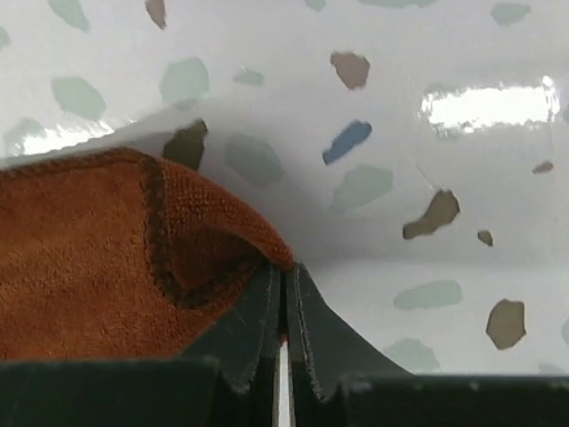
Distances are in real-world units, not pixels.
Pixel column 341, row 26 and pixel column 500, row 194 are 64 millimeters apart.
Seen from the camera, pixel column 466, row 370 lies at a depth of 175 millimeters.
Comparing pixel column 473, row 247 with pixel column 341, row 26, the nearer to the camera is pixel column 341, row 26.
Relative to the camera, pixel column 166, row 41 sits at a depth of 134 millimeters.
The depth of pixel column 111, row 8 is 132 millimeters.
